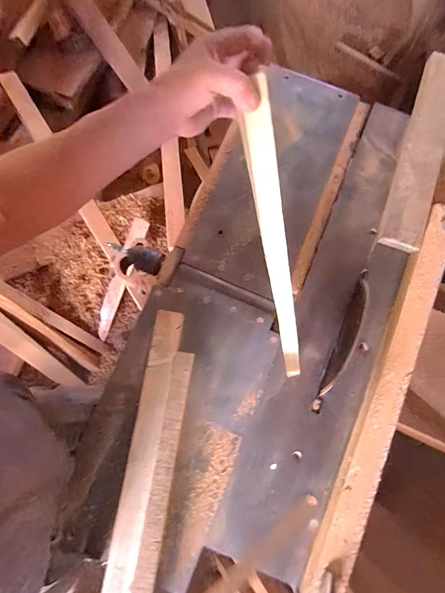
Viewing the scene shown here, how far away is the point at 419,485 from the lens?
0.813 meters

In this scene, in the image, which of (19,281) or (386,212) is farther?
(19,281)

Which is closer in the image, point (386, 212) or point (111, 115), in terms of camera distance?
point (111, 115)

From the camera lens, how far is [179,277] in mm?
644

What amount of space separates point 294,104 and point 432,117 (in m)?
0.279

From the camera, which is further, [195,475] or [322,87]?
[322,87]

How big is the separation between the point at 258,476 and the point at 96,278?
863mm

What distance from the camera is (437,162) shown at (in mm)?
639

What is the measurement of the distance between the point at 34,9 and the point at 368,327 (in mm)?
1365

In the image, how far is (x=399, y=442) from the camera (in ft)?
3.004

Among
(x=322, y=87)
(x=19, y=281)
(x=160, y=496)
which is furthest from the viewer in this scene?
(x=19, y=281)

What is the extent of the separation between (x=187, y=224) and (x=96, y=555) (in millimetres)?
608

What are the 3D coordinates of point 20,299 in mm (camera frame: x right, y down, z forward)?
(-628, 11, 1047)

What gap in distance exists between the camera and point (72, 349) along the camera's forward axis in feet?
3.876

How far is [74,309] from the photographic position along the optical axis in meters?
1.186

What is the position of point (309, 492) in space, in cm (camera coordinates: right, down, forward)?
(14.9, 33.9, 56.3)

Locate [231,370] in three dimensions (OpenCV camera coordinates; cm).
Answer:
(1.7, 13.8, 61.0)

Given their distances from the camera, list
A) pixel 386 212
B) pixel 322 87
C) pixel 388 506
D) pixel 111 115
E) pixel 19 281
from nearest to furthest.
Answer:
pixel 111 115
pixel 386 212
pixel 322 87
pixel 388 506
pixel 19 281

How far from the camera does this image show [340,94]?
71.6 cm

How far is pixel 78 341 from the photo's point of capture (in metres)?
1.190

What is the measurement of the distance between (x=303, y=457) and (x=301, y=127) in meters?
0.657

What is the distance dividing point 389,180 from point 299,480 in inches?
23.74

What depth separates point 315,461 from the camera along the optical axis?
57.6 centimetres
